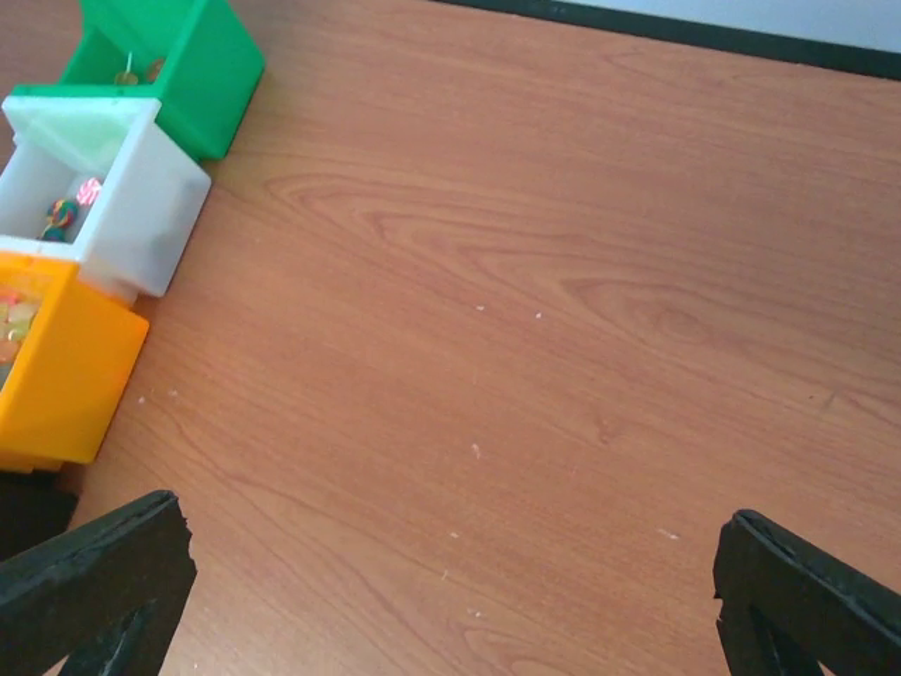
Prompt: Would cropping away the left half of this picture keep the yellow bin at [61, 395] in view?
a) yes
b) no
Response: b

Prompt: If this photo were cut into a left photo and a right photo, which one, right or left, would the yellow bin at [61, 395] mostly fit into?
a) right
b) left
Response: b

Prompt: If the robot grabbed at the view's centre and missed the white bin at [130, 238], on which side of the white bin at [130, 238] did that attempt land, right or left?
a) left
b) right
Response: b

